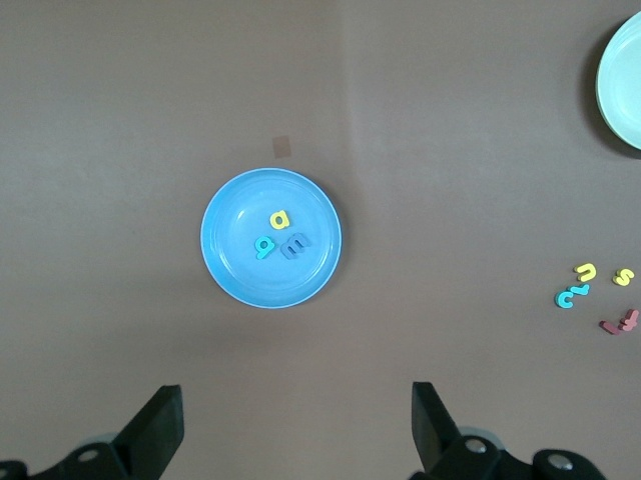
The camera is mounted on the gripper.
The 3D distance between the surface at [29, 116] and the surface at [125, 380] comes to 41.8 centimeters.
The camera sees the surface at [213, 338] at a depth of 58.7 centimeters.
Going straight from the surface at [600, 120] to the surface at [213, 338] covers 63.8 centimeters.
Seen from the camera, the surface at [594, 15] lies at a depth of 52.2 centimeters.
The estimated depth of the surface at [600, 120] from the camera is 53.6 centimeters.
